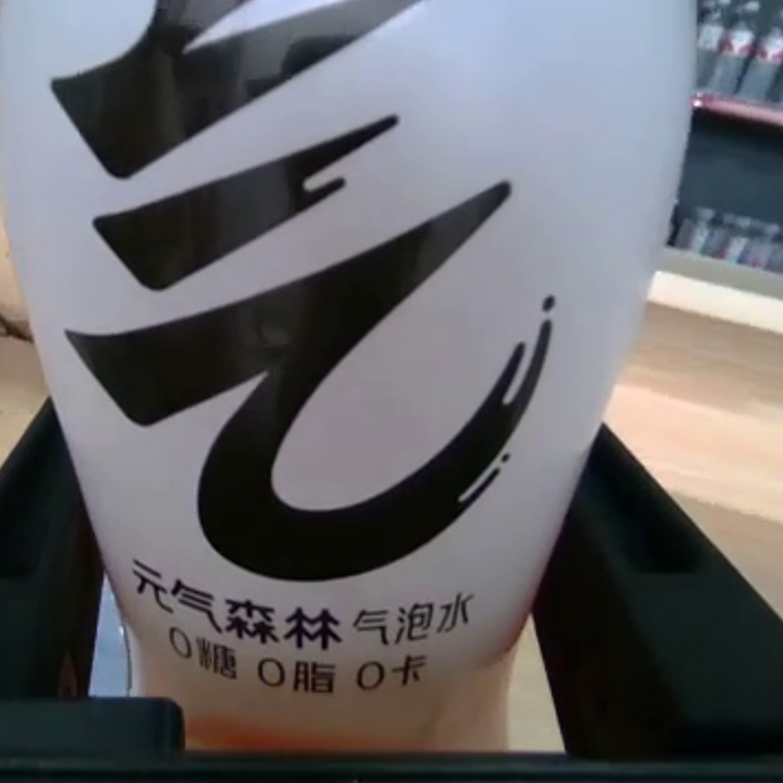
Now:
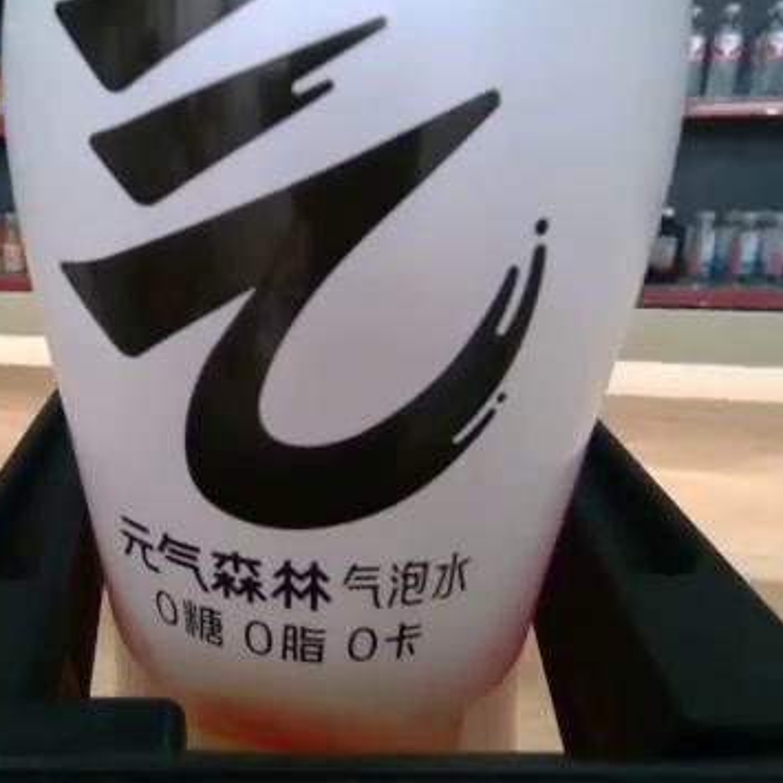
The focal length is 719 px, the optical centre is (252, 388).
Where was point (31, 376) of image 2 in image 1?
hidden
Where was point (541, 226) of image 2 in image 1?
moved
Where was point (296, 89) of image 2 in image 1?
moved
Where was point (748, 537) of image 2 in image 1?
[730, 463]
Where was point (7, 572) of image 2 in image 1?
on the gripper
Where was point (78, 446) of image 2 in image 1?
on the gripper
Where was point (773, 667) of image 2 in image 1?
on the gripper
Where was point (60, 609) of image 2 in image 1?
on the gripper
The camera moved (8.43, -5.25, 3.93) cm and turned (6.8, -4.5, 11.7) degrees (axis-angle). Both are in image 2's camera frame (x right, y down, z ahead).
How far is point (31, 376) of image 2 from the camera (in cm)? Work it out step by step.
In image 1: hidden, so can't triangulate
Estimated depth ≈ 54.1 cm
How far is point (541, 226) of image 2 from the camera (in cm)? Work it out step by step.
In image 1: it moved, so can't triangulate
Estimated depth ≈ 5.8 cm
